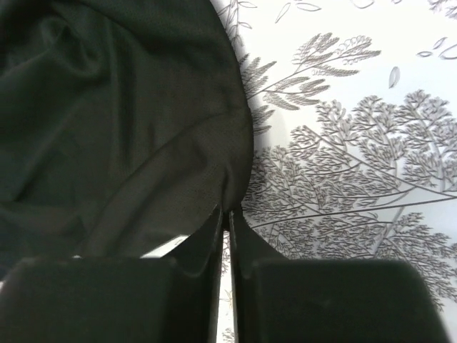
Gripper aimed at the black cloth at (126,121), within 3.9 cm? No.
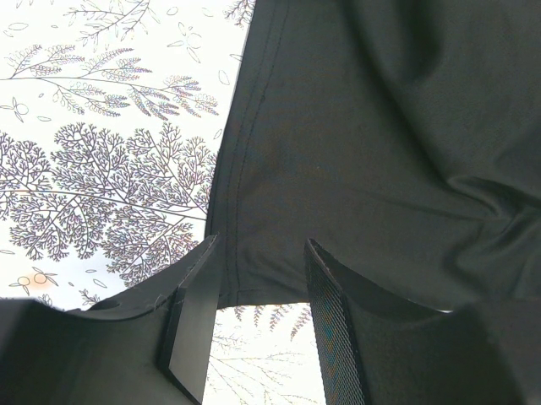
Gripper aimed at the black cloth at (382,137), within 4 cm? No.
